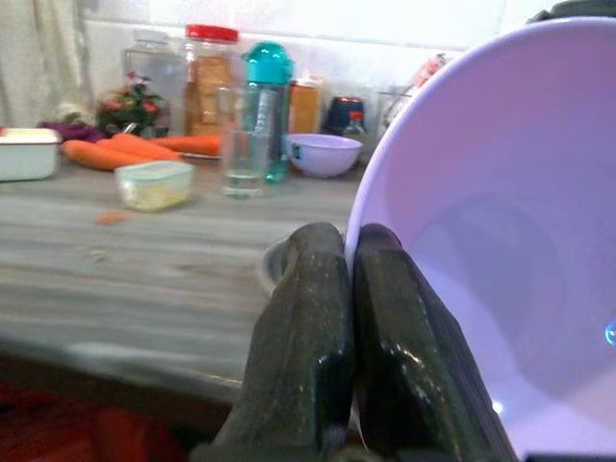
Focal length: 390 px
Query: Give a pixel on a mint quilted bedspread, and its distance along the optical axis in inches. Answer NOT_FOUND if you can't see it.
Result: NOT_FOUND
Query: camera to the surface at (x=222, y=173) distance pls
(in inches)
Result: 21.7 inches
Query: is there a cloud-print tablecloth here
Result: no
Query: The bowl wall at (x=481, y=242) is how far from the camera in inches? Answer NOT_FOUND if you can't see it.
Result: 5.1 inches
Query: Depth of the surface at (x=65, y=113) from the viewer in inches?
Result: 36.3 inches
